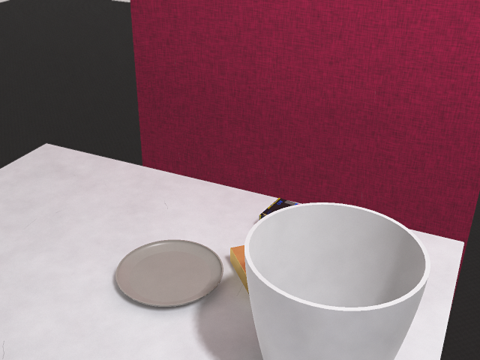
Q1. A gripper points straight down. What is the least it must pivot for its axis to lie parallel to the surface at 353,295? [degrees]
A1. 11

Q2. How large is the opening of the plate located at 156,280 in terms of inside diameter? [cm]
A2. 13.5

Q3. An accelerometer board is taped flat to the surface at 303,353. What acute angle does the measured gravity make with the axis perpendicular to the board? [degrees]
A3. 81

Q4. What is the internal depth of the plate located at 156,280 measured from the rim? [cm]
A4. 0.8

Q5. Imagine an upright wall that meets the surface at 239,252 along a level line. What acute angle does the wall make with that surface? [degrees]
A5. 90

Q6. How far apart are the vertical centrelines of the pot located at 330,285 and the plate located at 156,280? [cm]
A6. 22.7

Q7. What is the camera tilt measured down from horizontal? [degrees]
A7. 29

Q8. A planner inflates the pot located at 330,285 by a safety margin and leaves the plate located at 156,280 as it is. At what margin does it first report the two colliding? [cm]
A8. 8.4

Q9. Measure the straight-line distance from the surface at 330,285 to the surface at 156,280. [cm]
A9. 22.4

